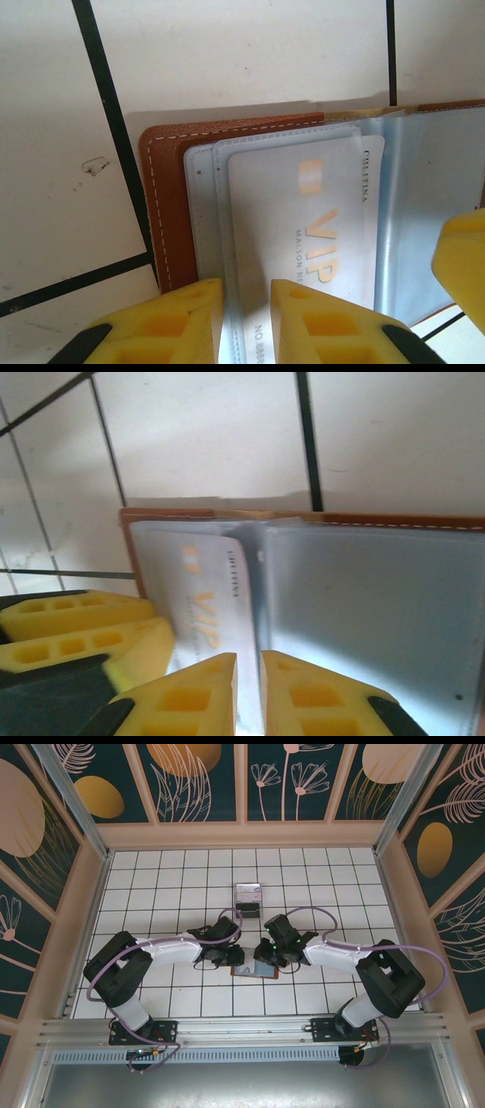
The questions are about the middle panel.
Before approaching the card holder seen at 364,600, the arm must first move 33mm right and 23mm up.
